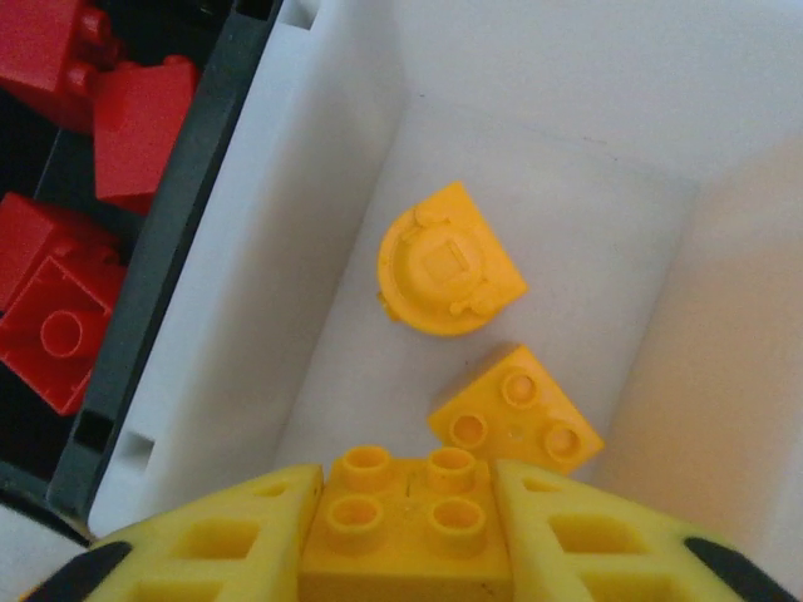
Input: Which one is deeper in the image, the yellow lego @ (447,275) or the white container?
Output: the white container
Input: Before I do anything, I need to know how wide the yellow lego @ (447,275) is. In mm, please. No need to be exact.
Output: 31 mm
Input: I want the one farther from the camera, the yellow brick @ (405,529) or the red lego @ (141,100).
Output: the red lego
